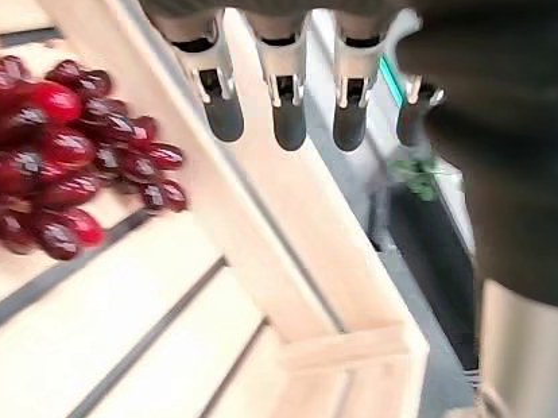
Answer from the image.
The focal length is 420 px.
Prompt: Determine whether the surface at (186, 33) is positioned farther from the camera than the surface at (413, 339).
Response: Nope

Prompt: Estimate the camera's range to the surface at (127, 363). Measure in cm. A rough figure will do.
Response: 27 centimeters

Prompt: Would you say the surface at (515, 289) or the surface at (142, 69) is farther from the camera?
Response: The surface at (142, 69)

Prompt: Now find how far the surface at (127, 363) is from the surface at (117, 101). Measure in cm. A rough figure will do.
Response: 18 centimeters

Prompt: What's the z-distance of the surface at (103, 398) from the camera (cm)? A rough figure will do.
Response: 26 centimeters

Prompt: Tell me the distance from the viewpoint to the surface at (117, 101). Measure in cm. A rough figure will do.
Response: 32 centimeters

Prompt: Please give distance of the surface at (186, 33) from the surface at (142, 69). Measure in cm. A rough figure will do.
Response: 23 centimeters

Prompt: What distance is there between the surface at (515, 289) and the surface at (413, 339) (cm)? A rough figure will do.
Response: 26 centimeters

